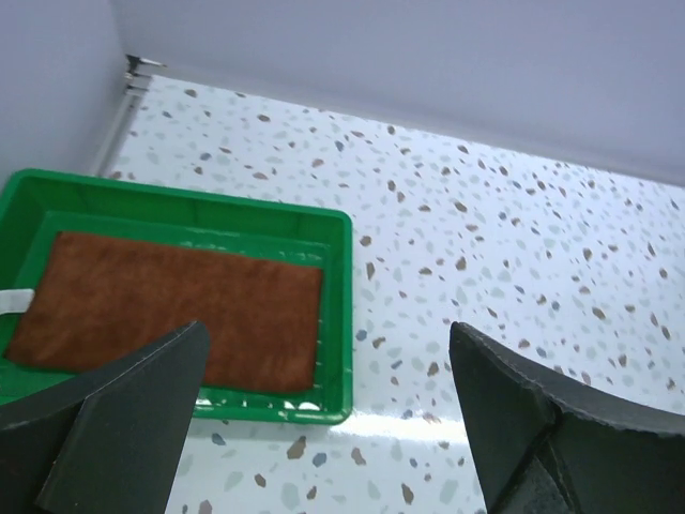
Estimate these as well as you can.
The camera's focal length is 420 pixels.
Relative to the camera, the surface at x=221, y=427 sits at a depth of 42.0 cm.
Relative to the camera, the surface at x=3, y=162 sits at a depth of 42.4 cm.
Relative to the camera, the surface at x=333, y=40 sits at a depth of 61.3 cm.
Relative to the camera, the surface at x=71, y=459 sits at a depth of 7.4 cm.
Relative to the camera, the surface at x=654, y=412 sits at a depth of 7.0 cm.
Relative to the camera, the surface at x=575, y=67 sits at a depth of 63.2 cm.
The actual distance between the surface at x=3, y=162 and the surface at x=221, y=427 is close to 35.1 cm.
The surface at x=497, y=211 appears at a camera distance of 65.5 cm.
